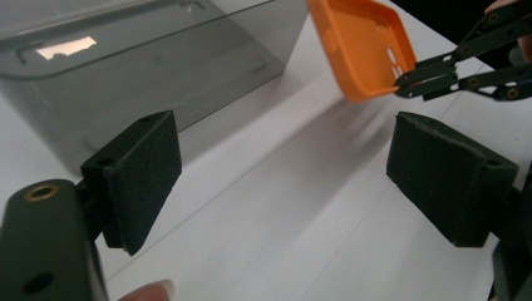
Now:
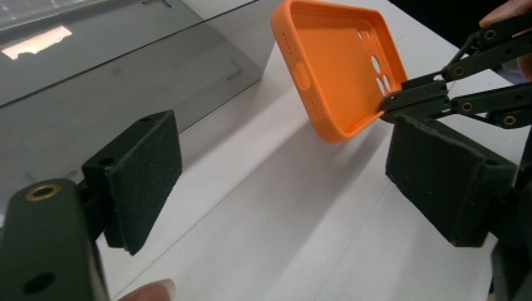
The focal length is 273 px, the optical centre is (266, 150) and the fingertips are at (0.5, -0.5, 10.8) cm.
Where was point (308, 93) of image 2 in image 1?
[334, 54]
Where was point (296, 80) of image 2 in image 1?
[325, 44]
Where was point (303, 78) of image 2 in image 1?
[330, 42]
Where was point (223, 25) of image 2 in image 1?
[251, 25]
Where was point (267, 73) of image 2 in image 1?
[290, 67]
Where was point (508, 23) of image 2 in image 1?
[509, 8]
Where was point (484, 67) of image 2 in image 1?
[489, 46]
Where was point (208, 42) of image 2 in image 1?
[237, 39]
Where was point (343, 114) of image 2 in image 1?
[364, 80]
